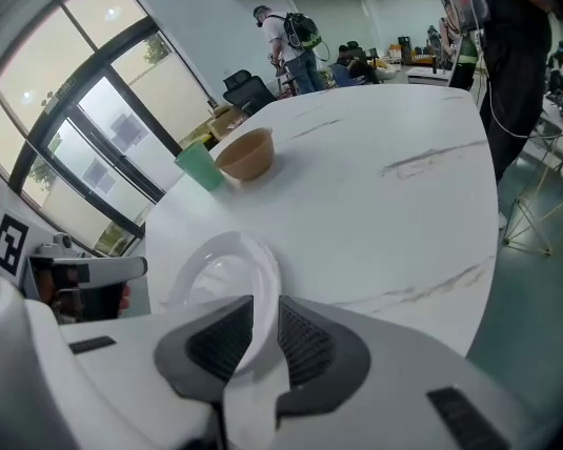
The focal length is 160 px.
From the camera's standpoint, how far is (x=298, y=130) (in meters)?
0.304

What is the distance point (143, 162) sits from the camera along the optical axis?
1893mm

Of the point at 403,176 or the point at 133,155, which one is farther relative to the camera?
the point at 133,155

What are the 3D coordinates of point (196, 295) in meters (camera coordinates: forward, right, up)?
(0.170, -0.103, -0.088)

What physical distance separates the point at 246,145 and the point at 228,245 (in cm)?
21.1

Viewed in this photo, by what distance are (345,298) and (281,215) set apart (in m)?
0.113

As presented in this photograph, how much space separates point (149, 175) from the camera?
6.706 feet

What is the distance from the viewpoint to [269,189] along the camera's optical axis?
0.225 m

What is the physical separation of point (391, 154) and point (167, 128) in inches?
116.06

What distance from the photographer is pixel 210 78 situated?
165.3 cm

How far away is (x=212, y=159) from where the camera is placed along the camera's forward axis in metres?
0.285

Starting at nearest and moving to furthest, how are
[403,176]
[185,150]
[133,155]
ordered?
[403,176] → [185,150] → [133,155]

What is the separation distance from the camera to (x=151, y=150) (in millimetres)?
1892

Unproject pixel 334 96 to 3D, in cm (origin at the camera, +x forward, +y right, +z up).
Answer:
(35.6, 15.2, 35.4)

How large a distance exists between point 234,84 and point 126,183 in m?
2.236

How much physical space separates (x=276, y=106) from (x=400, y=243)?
629 millimetres

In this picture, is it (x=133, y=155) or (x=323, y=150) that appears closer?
(x=323, y=150)

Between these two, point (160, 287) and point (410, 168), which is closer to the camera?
point (410, 168)

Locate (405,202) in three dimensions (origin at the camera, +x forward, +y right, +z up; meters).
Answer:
(0.129, 0.117, 0.020)

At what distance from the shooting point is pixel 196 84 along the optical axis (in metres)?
1.776

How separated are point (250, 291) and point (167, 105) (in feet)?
9.811

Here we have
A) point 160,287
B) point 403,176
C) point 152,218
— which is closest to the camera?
point 403,176

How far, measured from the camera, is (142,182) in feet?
6.550
